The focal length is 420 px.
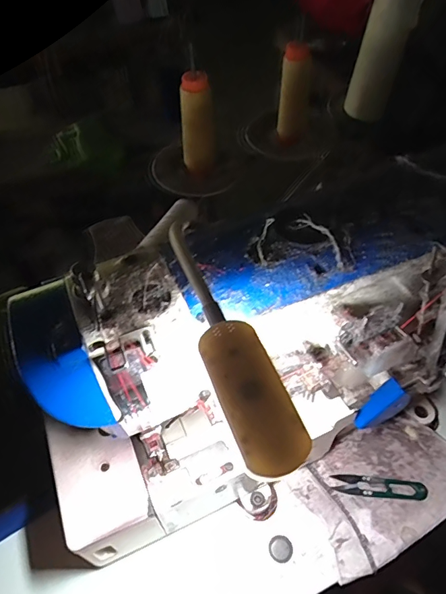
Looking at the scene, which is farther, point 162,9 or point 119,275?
point 162,9

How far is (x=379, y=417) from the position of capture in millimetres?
432

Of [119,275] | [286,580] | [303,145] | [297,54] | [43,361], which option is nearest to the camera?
[43,361]

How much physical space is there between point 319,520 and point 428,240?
13.02 inches

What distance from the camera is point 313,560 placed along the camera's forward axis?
0.44 m

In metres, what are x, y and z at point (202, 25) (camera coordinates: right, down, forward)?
(-0.092, -1.213, 1.882)

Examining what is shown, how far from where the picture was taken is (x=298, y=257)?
0.28m

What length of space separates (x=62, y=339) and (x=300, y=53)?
441 millimetres

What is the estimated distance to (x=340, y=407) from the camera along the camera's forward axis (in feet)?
1.45

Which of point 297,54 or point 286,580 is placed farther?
point 297,54

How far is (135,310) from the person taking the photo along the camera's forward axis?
255 millimetres

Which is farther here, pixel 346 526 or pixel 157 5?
pixel 157 5

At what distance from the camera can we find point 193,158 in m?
0.52

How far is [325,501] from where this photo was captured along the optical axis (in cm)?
47.5

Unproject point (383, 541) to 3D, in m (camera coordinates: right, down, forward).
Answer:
(0.170, 0.261, 0.449)

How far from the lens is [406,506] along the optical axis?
47.4 centimetres

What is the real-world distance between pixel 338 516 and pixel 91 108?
1.87 metres

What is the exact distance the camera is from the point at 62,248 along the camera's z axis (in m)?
1.79

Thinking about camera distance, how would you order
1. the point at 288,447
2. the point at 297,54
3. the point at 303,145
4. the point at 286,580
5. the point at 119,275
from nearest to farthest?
the point at 288,447, the point at 119,275, the point at 286,580, the point at 297,54, the point at 303,145

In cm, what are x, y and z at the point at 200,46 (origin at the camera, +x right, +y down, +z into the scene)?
(-10.5, -116.2, 195.8)

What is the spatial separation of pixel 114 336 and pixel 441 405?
18.62 inches

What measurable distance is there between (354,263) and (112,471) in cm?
29.8

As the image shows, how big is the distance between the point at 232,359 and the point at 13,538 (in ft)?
1.36
